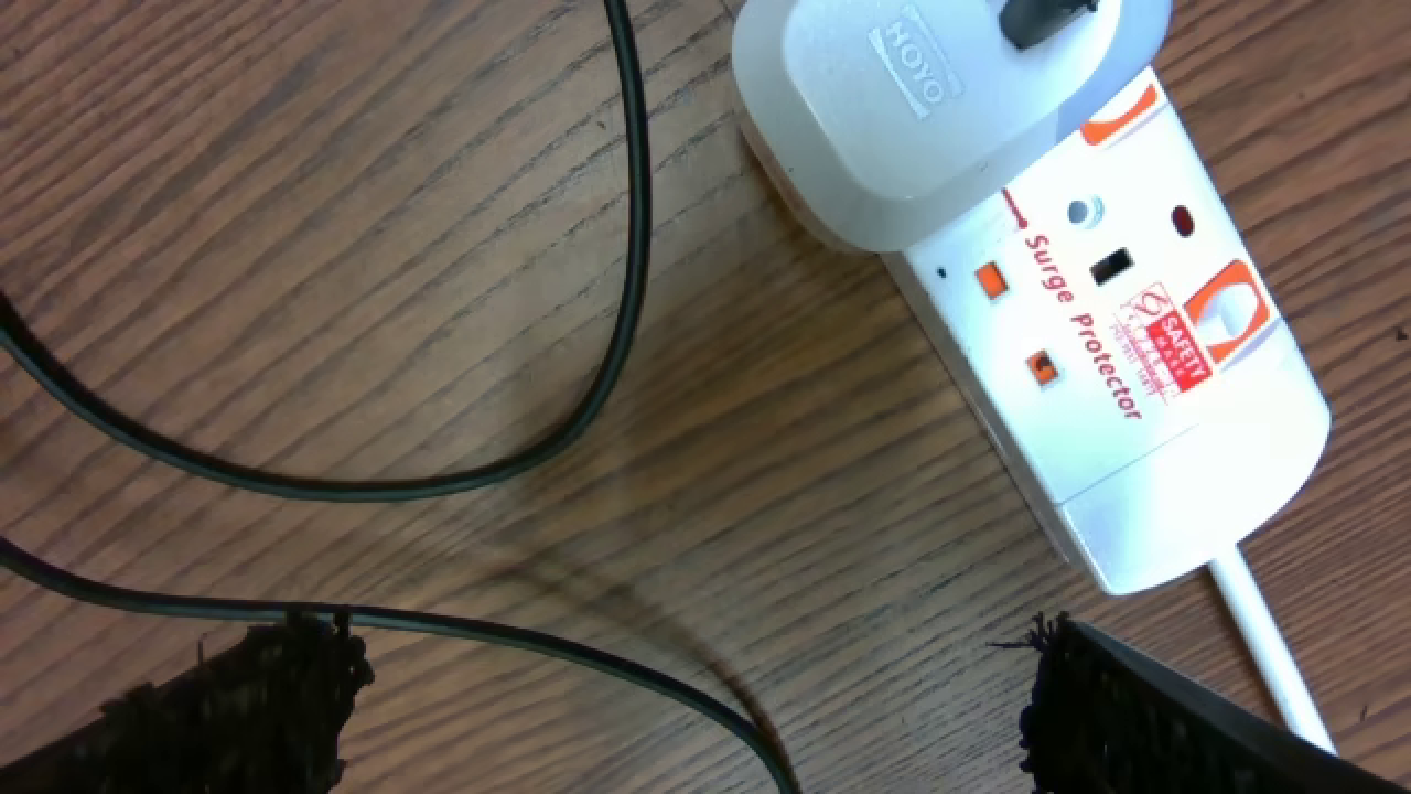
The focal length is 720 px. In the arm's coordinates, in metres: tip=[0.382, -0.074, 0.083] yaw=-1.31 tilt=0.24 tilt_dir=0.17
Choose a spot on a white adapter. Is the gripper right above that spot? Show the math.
White adapter: pixel (966, 135)
Where the gripper would land: (693, 462)
Error right in the picture ~ 0.042 m
Error up in the picture ~ 0.071 m
Picture right, in the arm's axes = (cos(yaw), sin(yaw)) = (cos(-1.31), sin(-1.31)) = (0.258, -0.966)
Picture up, in the arm's axes = (-sin(yaw), cos(yaw)) = (0.966, 0.258)
Move = error right * picture right + error up * picture up = 0.042 * (0.258, -0.966) + 0.071 * (0.966, 0.258) = (0.079, -0.022) m
Goal = tip + move = (0.382, -0.074) + (0.079, -0.022) = (0.461, -0.096) m
Length of the move = sqrt(0.079**2 + (-0.022)**2) = 0.082 m
Lined up (within 0.02 m)? 0.082 >= 0.02, so no
